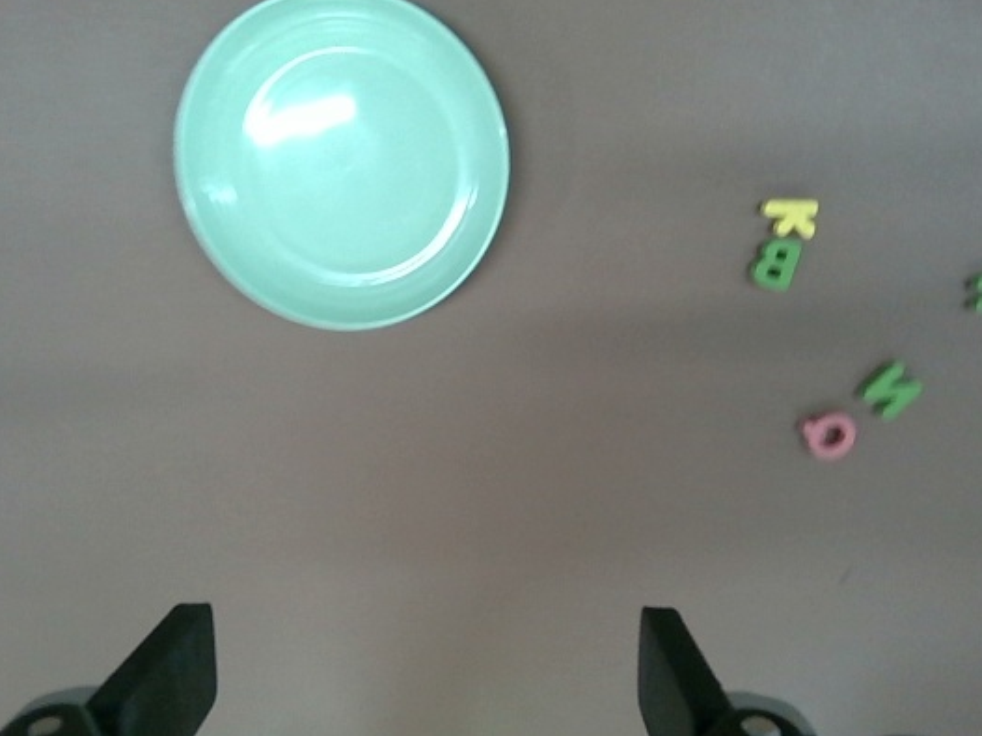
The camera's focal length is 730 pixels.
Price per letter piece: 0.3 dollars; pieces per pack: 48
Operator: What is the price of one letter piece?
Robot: 0.3 dollars
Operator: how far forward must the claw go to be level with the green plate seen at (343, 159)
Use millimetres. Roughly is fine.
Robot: 303 mm
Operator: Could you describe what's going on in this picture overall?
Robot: A shiny mint-green plate sits on a plain grayish-brown surface, near the top of the view. Off to the right are some small colorful letter-shaped pieces in yellow, green and pink. Two dark gripper fingers reach in from the bottom edge.
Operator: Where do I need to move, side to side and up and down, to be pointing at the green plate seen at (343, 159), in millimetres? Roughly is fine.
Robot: Left by 70 mm, up by 171 mm
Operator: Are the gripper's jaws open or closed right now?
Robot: Open, spread wide apart
